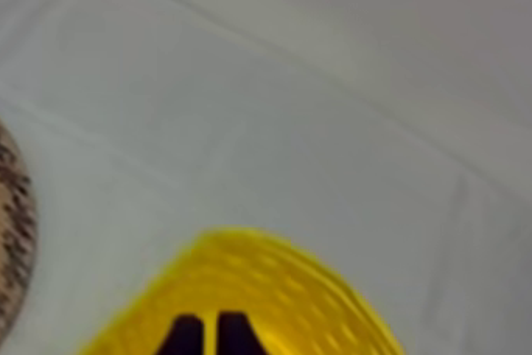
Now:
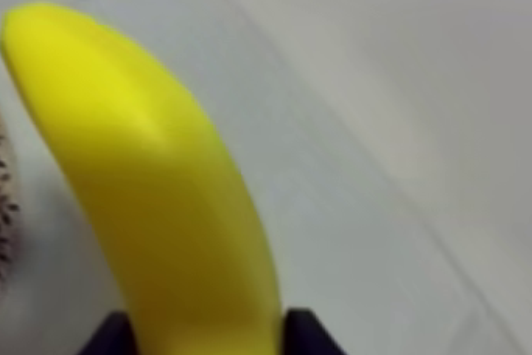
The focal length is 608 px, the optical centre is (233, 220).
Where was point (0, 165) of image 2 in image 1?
[5, 151]
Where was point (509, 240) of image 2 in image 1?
[459, 94]
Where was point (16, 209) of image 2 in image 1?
[28, 181]
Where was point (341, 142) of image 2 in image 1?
[286, 65]
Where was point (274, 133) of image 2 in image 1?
[227, 72]
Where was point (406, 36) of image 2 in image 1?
out of view
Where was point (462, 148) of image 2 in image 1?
[386, 29]
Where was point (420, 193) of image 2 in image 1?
[369, 85]
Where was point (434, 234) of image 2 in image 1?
[396, 117]
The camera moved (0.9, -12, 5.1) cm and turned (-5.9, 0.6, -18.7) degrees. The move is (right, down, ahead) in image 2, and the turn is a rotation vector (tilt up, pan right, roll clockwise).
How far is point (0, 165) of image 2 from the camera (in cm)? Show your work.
In image 1: (5, 151)
Lens distortion: too large to triangulate
Estimated depth ≈ 39.7 cm
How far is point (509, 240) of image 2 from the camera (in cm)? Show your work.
In image 1: (459, 94)
Lens distortion: too large to triangulate
Estimated depth ≈ 49.8 cm
